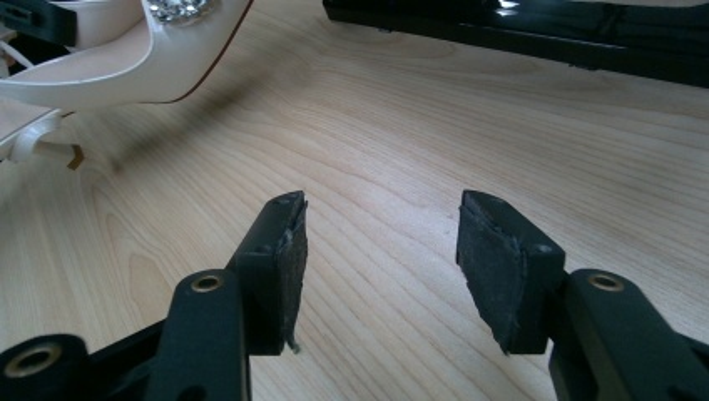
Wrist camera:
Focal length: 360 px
**Question:** For this image, determine the depth of the held shoe at x=126, y=57. Give it in inches.
**Answer:** 9.4 inches.

**Question:** Need the closer of the spot at x=482, y=154 and the spot at x=44, y=358 to the camera.
**Answer:** The spot at x=44, y=358.

**Question:** Between the spot at x=683, y=219 and the spot at x=270, y=157, which is nearer the lens?
**Answer:** The spot at x=683, y=219.

**Question:** How far is the spot at x=179, y=45 from where the picture was taken (inches)?
**Answer:** 8.2 inches.

**Question:** Measure how far the spot at x=311, y=341 and the held shoe at x=126, y=57 are from each other. Give it in inches.
**Answer:** 8.6 inches.

**Question:** Estimate depth: the spot at x=622, y=291. Give it in inches.
**Answer:** 2.5 inches.

**Question:** Depth of the spot at x=311, y=341 from the viewer (inches)?
**Answer:** 6.3 inches.

